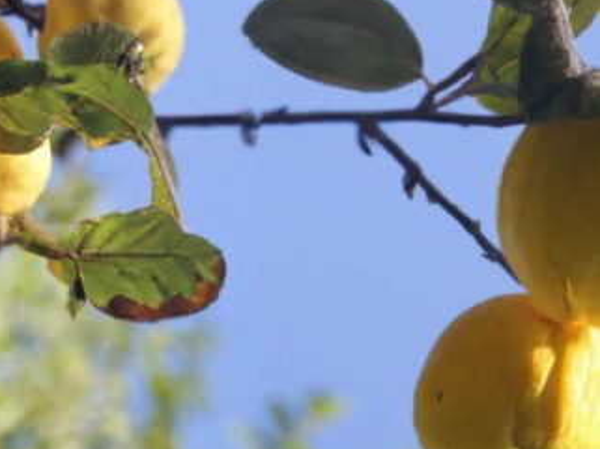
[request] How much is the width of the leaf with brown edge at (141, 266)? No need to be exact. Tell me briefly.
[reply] Around 4 cm, I'd say.
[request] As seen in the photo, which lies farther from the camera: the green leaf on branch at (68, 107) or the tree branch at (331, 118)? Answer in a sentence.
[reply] The tree branch is deeper.
